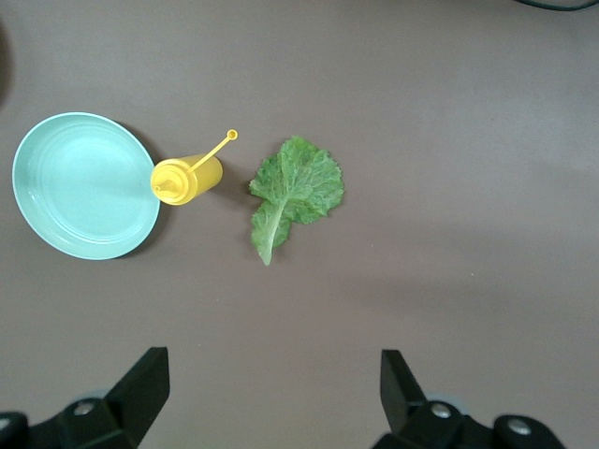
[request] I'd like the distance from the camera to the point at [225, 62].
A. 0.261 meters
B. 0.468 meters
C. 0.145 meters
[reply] B. 0.468 meters
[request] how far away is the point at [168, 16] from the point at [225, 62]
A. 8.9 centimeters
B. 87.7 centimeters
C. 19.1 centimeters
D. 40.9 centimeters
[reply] A. 8.9 centimeters
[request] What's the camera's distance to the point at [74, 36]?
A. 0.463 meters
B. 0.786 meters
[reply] A. 0.463 meters
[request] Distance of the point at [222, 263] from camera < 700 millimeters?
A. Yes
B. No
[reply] A. Yes
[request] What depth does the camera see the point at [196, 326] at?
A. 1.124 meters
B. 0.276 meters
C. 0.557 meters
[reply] C. 0.557 meters
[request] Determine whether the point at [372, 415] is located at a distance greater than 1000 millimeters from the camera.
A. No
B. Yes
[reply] A. No
